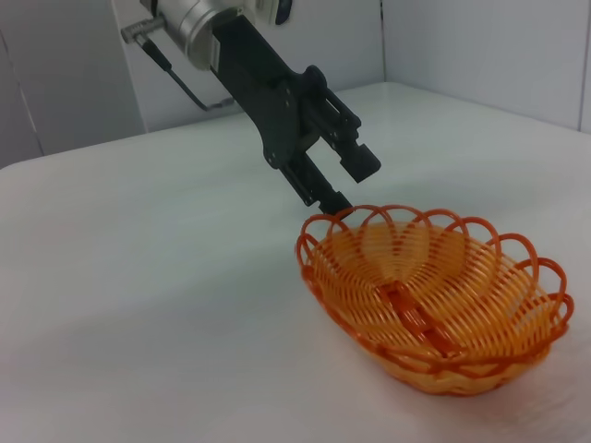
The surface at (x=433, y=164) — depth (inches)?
22.3 inches.

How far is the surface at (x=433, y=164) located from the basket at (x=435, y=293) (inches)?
9.8 inches.

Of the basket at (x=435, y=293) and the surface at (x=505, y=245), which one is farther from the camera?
The surface at (x=505, y=245).

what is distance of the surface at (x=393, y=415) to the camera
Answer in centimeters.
27.0 centimeters.

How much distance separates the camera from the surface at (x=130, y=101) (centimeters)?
83.9 centimeters.

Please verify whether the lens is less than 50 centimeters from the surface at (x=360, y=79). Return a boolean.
False

